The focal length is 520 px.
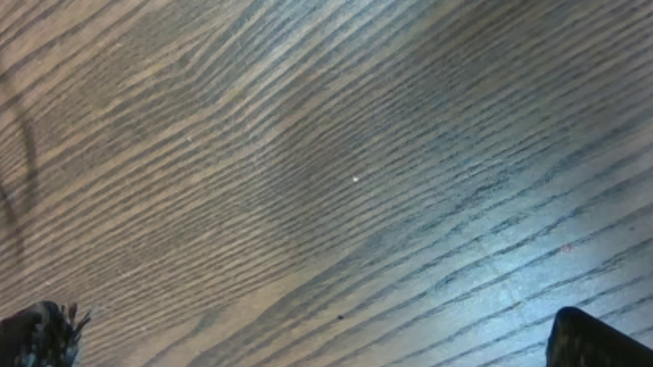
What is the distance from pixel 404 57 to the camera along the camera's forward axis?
0.161m

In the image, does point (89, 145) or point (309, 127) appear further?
point (89, 145)

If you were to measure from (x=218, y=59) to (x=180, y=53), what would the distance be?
0.014 meters

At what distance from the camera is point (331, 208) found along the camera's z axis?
189 mm

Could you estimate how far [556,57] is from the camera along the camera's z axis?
151 millimetres

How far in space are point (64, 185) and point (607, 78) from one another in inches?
8.08

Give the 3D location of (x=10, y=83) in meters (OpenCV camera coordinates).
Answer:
(-0.127, -0.040, 0.200)

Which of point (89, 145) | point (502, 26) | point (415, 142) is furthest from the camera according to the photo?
point (89, 145)

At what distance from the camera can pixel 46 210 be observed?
222 millimetres

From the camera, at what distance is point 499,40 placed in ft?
0.502

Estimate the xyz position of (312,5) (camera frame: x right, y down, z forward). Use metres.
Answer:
(-0.005, -0.057, 0.161)

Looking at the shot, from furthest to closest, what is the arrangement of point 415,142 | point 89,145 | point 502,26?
1. point 89,145
2. point 415,142
3. point 502,26

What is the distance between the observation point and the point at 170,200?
20.5 centimetres

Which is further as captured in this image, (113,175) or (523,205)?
(113,175)

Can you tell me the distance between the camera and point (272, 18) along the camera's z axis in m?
0.166

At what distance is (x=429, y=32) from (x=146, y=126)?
0.109 metres

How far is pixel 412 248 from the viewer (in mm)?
188

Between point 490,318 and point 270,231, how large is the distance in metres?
0.087

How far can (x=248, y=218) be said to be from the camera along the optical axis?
199mm

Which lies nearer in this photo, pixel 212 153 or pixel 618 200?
pixel 618 200

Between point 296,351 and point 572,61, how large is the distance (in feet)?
0.500

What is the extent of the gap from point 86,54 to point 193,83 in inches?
1.73

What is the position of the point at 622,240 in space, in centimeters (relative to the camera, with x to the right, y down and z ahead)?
(9.5, 1.8, 16.9)
